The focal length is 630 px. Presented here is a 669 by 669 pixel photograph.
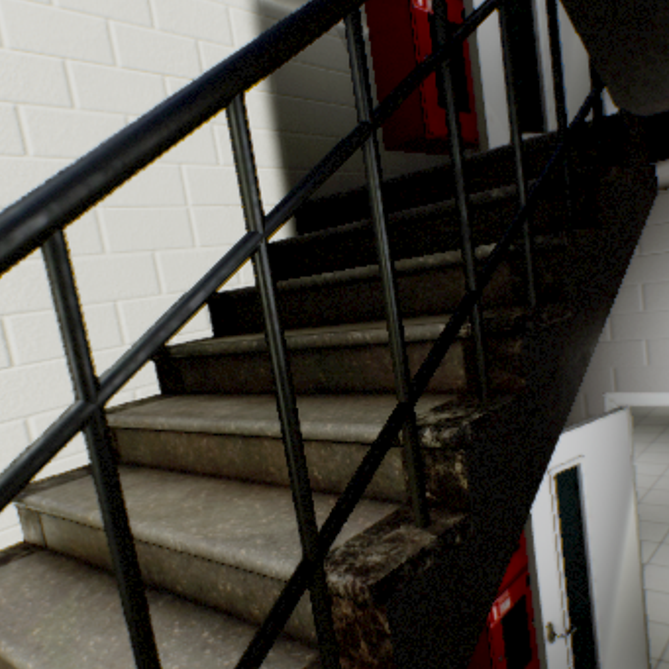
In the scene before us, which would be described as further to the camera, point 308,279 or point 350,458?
point 308,279

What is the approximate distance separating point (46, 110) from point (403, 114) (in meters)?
1.92

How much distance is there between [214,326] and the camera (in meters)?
2.62

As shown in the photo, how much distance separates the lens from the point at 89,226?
2275 mm

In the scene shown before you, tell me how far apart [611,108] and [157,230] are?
14.1 metres

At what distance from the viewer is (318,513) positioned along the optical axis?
134 cm

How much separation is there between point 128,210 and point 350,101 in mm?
1530

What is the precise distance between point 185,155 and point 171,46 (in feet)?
1.38

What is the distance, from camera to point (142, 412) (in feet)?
6.59

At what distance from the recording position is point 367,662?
1.05m

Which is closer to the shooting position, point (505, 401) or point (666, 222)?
point (505, 401)

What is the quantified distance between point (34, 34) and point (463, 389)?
6.07 feet

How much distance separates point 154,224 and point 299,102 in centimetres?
108

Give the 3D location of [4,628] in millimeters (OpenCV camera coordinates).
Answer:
(-760, 684, 1399)

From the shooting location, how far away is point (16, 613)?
1.47 meters

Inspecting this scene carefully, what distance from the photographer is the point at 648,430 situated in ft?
33.3

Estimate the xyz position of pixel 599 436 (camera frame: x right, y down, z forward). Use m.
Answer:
(1.60, 0.63, 3.72)

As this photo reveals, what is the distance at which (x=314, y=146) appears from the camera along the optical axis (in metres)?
3.19

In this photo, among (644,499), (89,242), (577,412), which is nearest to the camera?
(89,242)

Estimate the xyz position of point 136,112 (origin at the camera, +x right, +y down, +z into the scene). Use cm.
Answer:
(-74, -82, 246)

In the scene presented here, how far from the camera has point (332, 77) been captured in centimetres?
333

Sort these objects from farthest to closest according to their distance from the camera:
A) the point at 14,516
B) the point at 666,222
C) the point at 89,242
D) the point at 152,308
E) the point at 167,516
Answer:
the point at 666,222 > the point at 152,308 > the point at 89,242 > the point at 14,516 > the point at 167,516

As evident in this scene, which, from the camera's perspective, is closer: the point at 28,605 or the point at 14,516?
the point at 28,605
